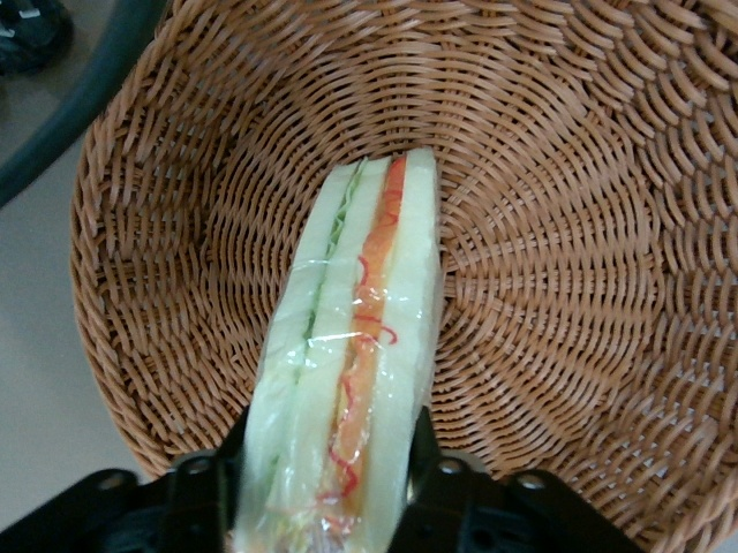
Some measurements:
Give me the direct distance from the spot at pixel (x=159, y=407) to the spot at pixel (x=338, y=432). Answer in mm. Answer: 128mm
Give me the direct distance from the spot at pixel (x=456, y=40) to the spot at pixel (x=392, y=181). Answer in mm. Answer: 72mm
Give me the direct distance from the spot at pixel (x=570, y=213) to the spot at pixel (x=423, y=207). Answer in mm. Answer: 72mm
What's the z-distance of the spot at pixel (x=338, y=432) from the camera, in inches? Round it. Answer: 5in
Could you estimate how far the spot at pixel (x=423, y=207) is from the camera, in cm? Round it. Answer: 16cm
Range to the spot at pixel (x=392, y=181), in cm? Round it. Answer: 17cm
